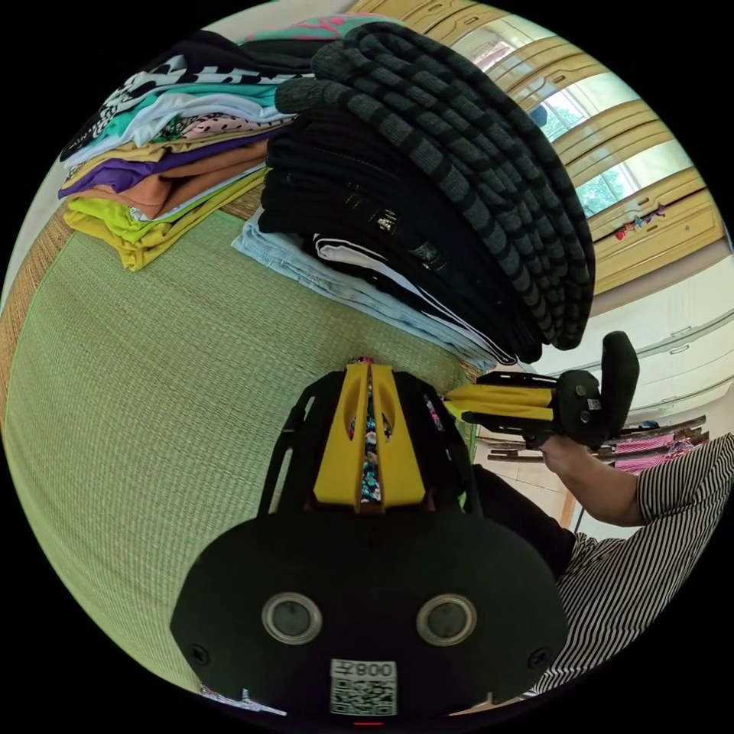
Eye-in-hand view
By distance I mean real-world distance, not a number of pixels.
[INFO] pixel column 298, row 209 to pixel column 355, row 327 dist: 16.9 centimetres
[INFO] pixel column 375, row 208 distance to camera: 16.9 centimetres
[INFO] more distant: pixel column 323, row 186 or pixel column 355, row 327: pixel column 355, row 327
